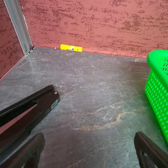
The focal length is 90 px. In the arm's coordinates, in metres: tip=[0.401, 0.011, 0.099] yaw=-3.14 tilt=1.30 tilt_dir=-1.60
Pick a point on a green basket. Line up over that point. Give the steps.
Green basket: at (166, 108)
Going straight down, the gripper lands at: (84, 158)
Gap right in the image ≈ 0.148 m
Gap up in the image ≈ 0.064 m
Image right, in the arm's axes = (cos(yaw), sin(yaw)) = (cos(-3.14), sin(-3.14)) = (-1.000, -0.002)
Image up, in the arm's axes = (-sin(yaw), cos(yaw)) = (0.002, -1.000)
Move = gap right · image right + gap up · image up = 0.148 · (-1.000, -0.002) + 0.064 · (0.002, -1.000) = (-0.148, -0.064) m
New position = tip + move = (0.401, 0.011) + (-0.148, -0.064) = (0.253, -0.053) m
Length of the move = √((-0.148)² + (-0.064)²) = 0.161 m
Already lined up (within 0.02 m)? 0.161 ≥ 0.02, so no
